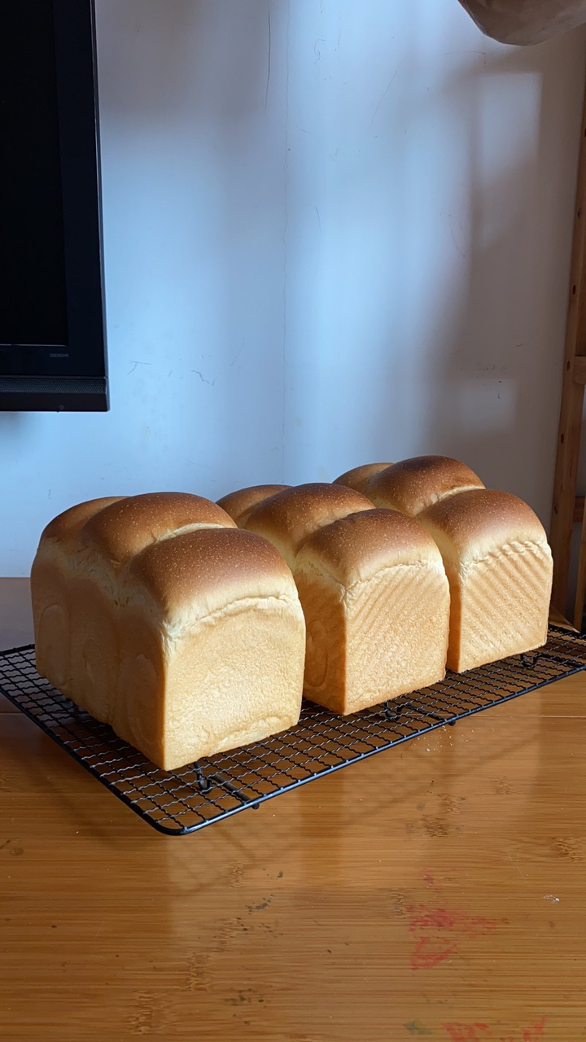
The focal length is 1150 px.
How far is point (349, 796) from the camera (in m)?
0.76
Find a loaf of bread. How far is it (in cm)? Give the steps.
Position in the image: (169, 624)
Opposite edges: (46, 528), (294, 722)
Size in pixels = sqrt((294 - 46)^2 + (722 - 528)^2) = 315 px
Physical size ≈ 21.0 cm
Depth = focal length * physical size / size in pixels = 1150 * 21.0 / 315 = 76.7 cm
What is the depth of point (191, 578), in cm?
73.5
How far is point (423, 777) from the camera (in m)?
0.78
